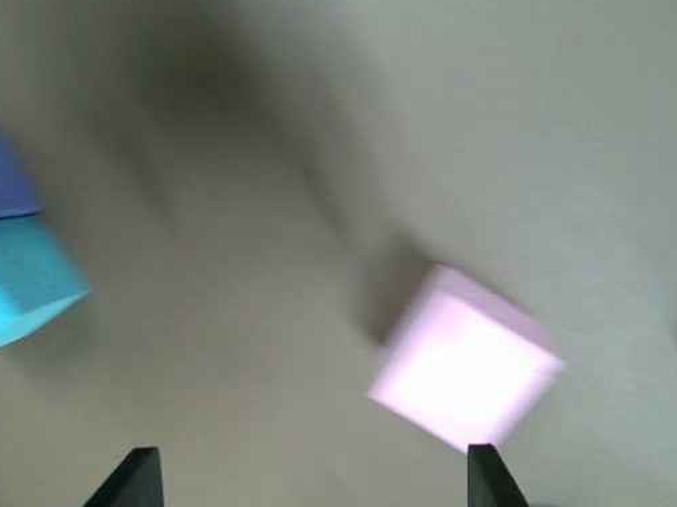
Query: What's the depth of the pink cube at (465, 361) in this frame? Roughly is fine.
Result: Estimated at 23 cm.
Query: What distance separates the pink cube at (465, 361) from pixel (74, 456)? Roughly is fine.
Result: Roughly 28 cm.
Query: Distance of pixel (254, 471) from the lens? Roughly is fine.
Result: It's 33 cm away.
Query: Please report the distance between the lens and pixel (74, 456). Roughly is fine.
Result: I'd estimate 36 cm.
Query: What is the true 3D distance from pixel (649, 74) to pixel (229, 254)? Roughly is fine.
Result: They're about 24 cm apart.
Query: Depth to pixel (229, 254), please. Roughly is fine.
Result: Estimated at 31 cm.
